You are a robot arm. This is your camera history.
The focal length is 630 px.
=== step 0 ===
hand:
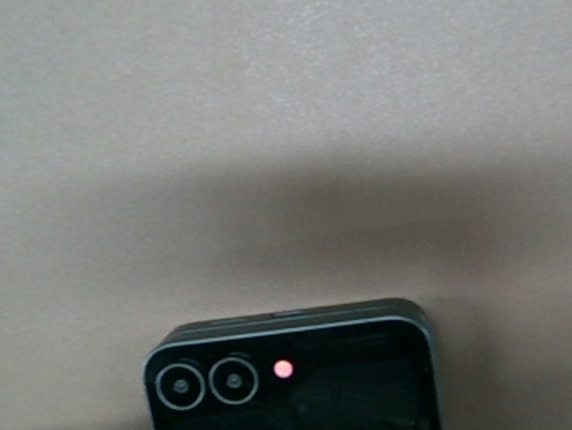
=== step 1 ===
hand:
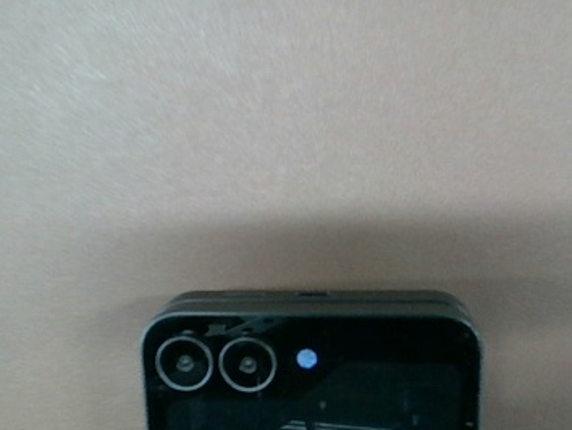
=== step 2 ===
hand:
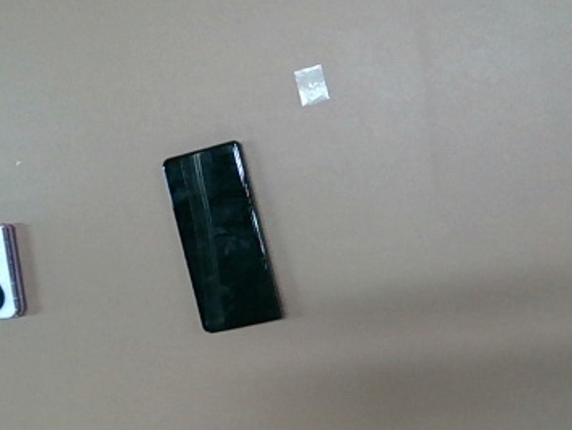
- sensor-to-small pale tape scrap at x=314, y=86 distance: 52.3 cm
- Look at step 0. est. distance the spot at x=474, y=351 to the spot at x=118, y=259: 9.4 cm
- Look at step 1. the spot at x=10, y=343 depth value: 16.5 cm
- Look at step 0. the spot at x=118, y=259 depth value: 16.6 cm
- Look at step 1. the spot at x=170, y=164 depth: 16.1 cm
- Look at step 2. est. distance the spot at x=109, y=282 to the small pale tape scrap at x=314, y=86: 25.5 cm
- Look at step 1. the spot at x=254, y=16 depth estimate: 15.7 cm
